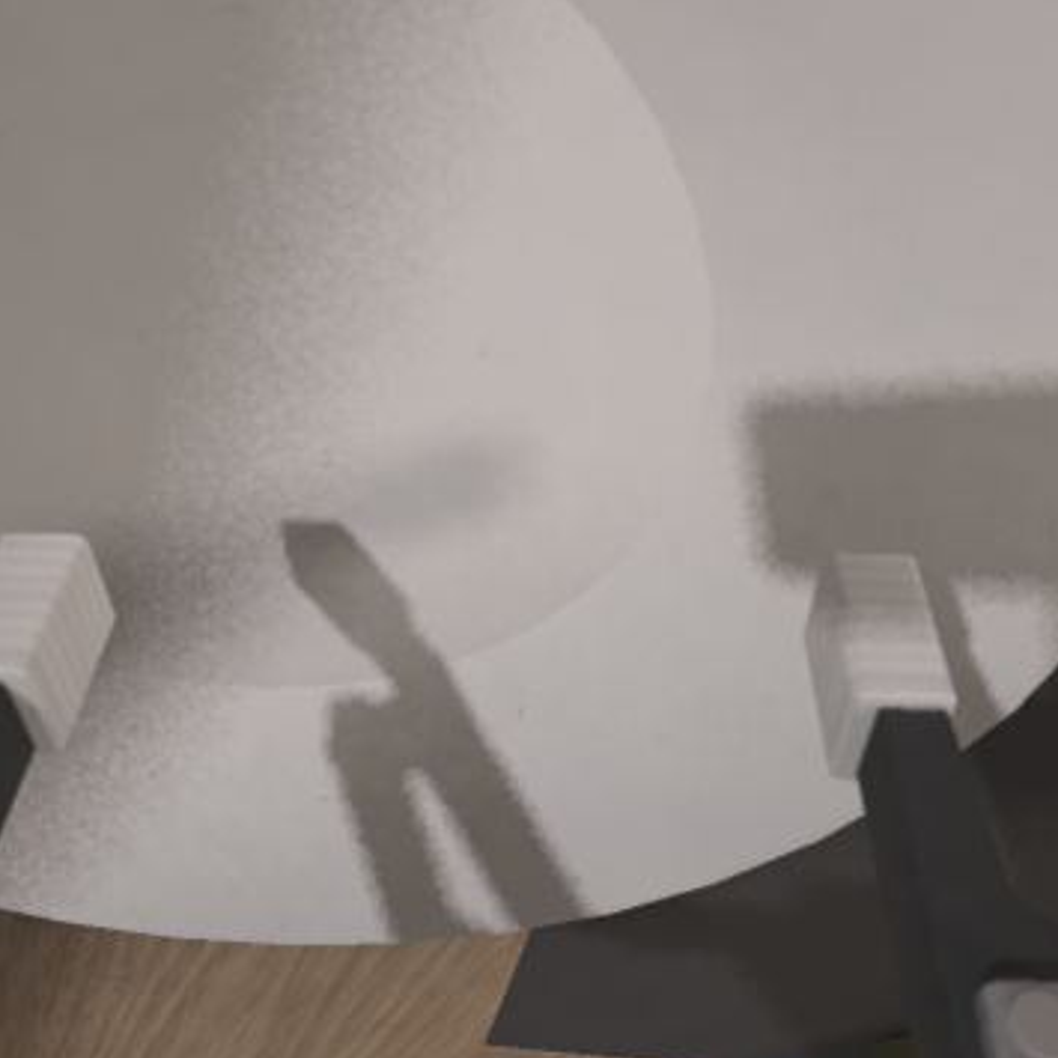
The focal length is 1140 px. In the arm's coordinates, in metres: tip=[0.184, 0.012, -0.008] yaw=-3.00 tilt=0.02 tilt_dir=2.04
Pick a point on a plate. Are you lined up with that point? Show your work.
Plate: pixel (382, 281)
Going straight down, the gripper lands at: (475, 372)
Offset right in the image ≈ -0.011 m
Offset up in the image ≈ 0.014 m
Image right, in the arm's axes = (cos(yaw), sin(yaw)) = (cos(-3.00), sin(-3.00)) = (-0.990, -0.141)
Image up, in the arm's axes = (-sin(yaw), cos(yaw)) = (0.141, -0.990)
Move = offset right * image right + offset up * image up = -0.011 * (-0.990, -0.141) + 0.014 * (0.141, -0.990) = (0.013, -0.012) m
Goal = tip + move = (0.184, 0.012) + (0.013, -0.012) = (0.197, 0.000) m
Distance to move = sqrt(0.013^2 + (-0.012)^2) = 0.018 m
Lined up (within 0.02 m)? 0.018 < 0.02, so yes
